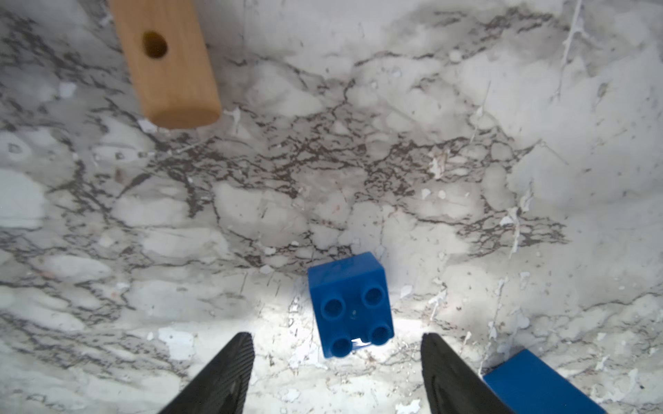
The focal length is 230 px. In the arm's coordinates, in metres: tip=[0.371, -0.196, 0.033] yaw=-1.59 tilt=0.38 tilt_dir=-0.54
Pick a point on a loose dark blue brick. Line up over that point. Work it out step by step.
Loose dark blue brick: at (349, 304)
Where the gripper would land: (334, 342)
Error right in the picture ≈ 0.006 m
Error up in the picture ≈ 0.015 m
Picture right, in the arm's axes = (cos(yaw), sin(yaw)) = (cos(-1.59), sin(-1.59)) = (-0.019, -1.000)
Picture up, in the arm's axes = (-sin(yaw), cos(yaw)) = (1.000, -0.019)
Move = error right · picture right + error up · picture up = 0.006 · (-0.019, -1.000) + 0.015 · (1.000, -0.019) = (0.015, -0.006) m
Goal = tip + move = (0.371, -0.196) + (0.015, -0.006) = (0.386, -0.202) m
Length of the move = √(0.015² + (-0.006)²) = 0.016 m
Lined up before moving (within 0.02 m)? 0.016 < 0.02, so yes
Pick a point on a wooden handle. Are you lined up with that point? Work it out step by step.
Wooden handle: at (166, 60)
Where the gripper would land: (334, 342)
Error right in the picture ≈ -0.050 m
Error up in the picture ≈ 0.094 m
Picture right, in the arm's axes = (cos(yaw), sin(yaw)) = (cos(-1.59), sin(-1.59)) = (-0.019, -1.000)
Picture up, in the arm's axes = (-sin(yaw), cos(yaw)) = (1.000, -0.019)
Move = error right · picture right + error up · picture up = -0.050 · (-0.019, -1.000) + 0.094 · (1.000, -0.019) = (0.095, 0.048) m
Goal = tip + move = (0.371, -0.196) + (0.095, 0.048) = (0.466, -0.148) m
Length of the move = √(0.095² + 0.048²) = 0.106 m
Lined up (within 0.02 m)? 0.106 ≥ 0.02, so no
